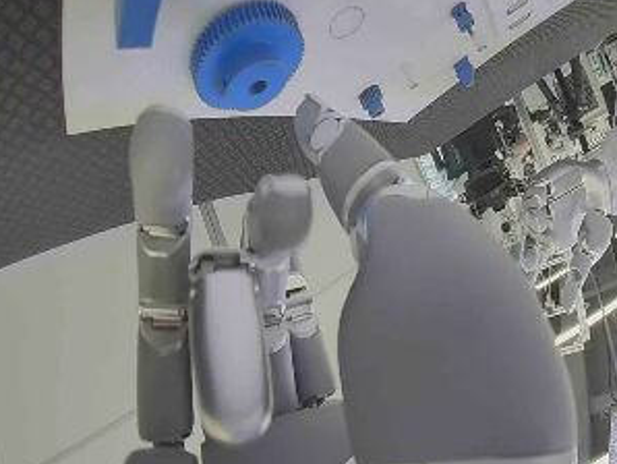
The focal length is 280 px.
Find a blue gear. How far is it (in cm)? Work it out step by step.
Location: (249, 52)
Edges: (247, 3), (247, 108)
Span in the image = 108 - 3 = 105 px
Actual span ≈ 4.7 cm
Depth = focal length × actual span / span in the image = 280 × 4.7 / 105 = 12.5 cm
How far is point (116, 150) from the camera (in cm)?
14.4
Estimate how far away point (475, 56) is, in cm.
28.6
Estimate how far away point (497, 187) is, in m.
1.782
